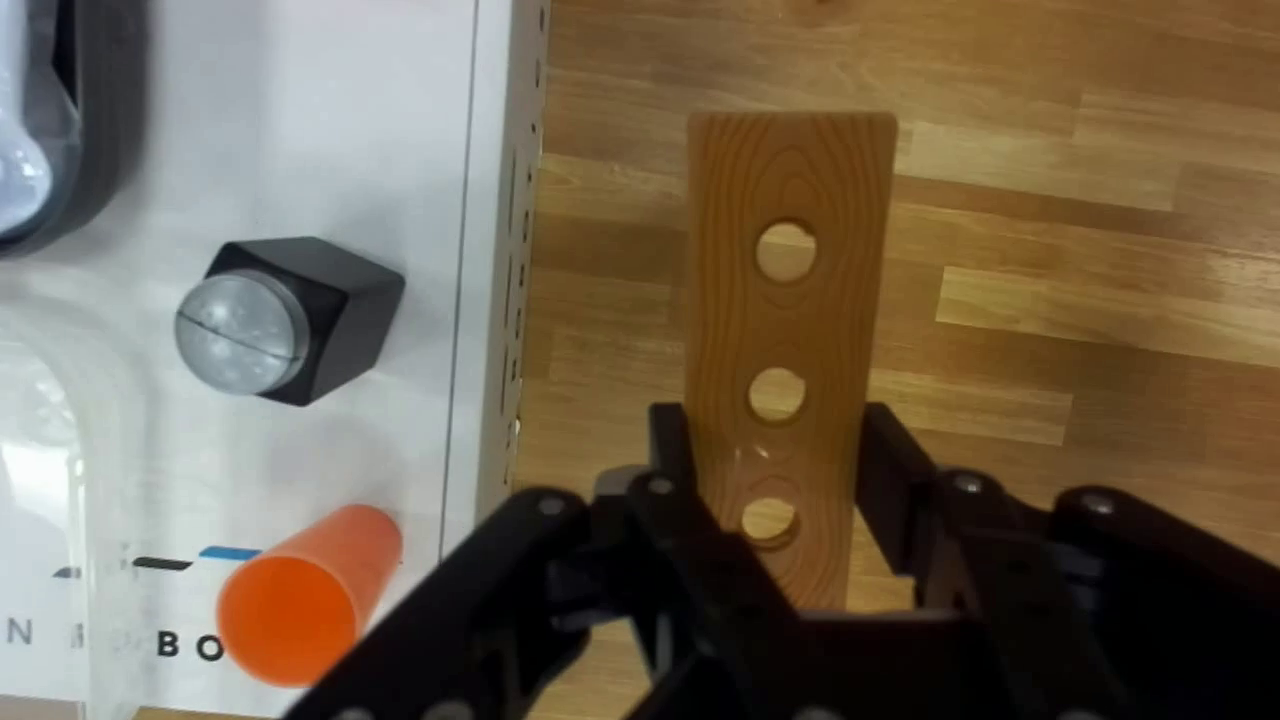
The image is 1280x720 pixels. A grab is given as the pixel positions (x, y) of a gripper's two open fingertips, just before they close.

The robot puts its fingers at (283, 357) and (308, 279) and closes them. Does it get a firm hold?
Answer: No

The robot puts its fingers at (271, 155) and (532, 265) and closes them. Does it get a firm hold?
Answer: No

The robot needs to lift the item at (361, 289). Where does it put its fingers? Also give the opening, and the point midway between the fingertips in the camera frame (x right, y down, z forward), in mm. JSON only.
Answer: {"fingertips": [[195, 278], [390, 352]], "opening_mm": 57, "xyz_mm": [-98, -14, 209]}

